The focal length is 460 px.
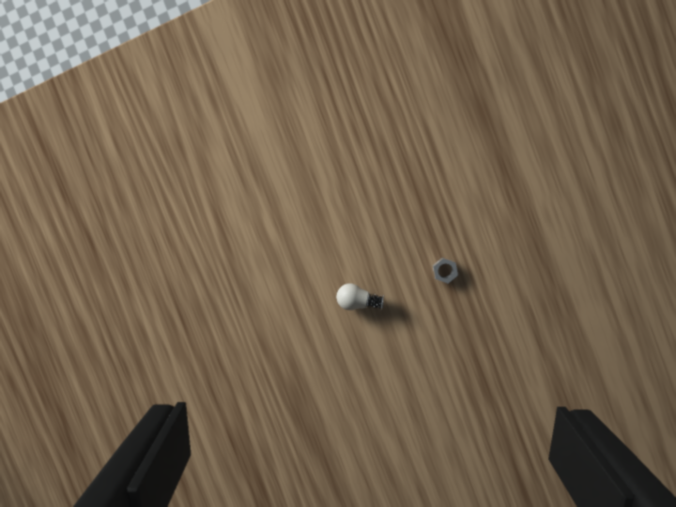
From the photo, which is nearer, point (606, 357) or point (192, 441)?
point (606, 357)

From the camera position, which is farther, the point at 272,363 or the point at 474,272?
the point at 272,363

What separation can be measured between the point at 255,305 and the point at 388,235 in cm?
11.7

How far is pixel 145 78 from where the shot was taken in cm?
35.7

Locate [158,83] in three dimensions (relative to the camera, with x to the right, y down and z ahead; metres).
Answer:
(-0.140, -0.132, 0.356)

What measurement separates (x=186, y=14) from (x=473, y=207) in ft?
0.857

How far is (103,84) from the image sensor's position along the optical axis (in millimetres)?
362

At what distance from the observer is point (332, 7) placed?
0.335 m

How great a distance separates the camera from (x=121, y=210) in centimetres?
36.9

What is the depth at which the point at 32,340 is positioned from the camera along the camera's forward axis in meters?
0.389

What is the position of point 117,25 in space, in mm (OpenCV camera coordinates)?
(-592, -612, 1233)

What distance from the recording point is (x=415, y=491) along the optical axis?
1.172ft

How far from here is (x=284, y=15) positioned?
34.0 centimetres

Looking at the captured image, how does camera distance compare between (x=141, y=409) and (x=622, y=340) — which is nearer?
(x=622, y=340)

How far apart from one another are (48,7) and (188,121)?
4.136 feet

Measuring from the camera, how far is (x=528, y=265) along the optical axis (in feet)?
1.090

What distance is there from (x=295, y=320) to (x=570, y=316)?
0.667 ft
